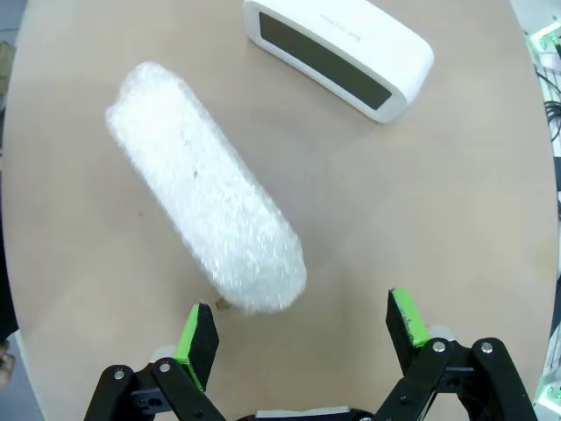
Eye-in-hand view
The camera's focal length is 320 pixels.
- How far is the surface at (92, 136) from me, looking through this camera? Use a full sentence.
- In this image, the depth of the surface at (92, 136) is roughly 24.4 cm.
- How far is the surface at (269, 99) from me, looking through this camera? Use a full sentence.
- In this image, the depth of the surface at (269, 99) is roughly 24.7 cm.
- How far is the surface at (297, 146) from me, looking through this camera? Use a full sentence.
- In this image, the depth of the surface at (297, 146) is roughly 24.8 cm.
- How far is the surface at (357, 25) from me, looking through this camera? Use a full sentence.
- In this image, the depth of the surface at (357, 25) is roughly 17.6 cm.
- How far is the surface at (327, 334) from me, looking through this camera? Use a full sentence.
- In this image, the depth of the surface at (327, 334) is roughly 25.0 cm.
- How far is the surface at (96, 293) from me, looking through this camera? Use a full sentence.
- In this image, the depth of the surface at (96, 293) is roughly 24.5 cm.
